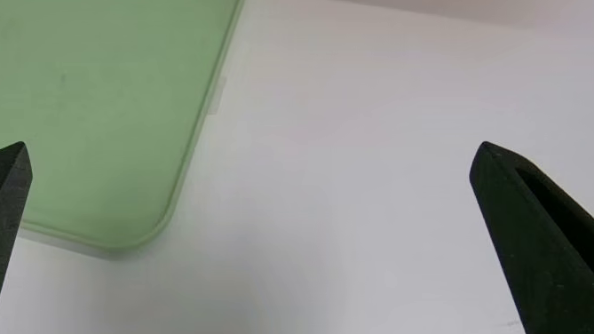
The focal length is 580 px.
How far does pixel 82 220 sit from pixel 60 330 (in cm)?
6.7

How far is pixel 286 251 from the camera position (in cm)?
34.0

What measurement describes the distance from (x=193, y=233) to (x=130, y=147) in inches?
2.87

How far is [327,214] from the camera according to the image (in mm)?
352

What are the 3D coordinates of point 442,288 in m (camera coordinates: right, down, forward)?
(0.079, 0.068, 0.337)

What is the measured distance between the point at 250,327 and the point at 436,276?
10.9 cm

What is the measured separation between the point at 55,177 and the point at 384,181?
0.678 feet

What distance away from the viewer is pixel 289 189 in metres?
0.358

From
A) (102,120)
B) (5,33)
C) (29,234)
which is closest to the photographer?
(29,234)

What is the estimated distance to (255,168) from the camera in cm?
36.3

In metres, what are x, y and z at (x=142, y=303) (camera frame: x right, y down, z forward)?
(-0.089, 0.078, 0.319)

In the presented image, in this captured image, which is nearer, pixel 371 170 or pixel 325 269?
pixel 325 269

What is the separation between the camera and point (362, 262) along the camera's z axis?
34.0 centimetres

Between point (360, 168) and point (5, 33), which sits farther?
point (5, 33)

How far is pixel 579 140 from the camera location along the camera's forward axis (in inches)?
15.29

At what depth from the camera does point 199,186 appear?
0.355m

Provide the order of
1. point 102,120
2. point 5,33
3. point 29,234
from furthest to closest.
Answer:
point 5,33, point 102,120, point 29,234

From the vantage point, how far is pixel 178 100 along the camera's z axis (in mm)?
382

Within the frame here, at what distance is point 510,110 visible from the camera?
0.396 m

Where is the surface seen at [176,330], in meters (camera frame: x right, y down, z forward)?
(-0.068, 0.092, 0.313)

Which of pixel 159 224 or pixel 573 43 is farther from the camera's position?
pixel 573 43

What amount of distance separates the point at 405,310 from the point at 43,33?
311mm

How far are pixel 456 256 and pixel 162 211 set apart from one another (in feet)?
0.568
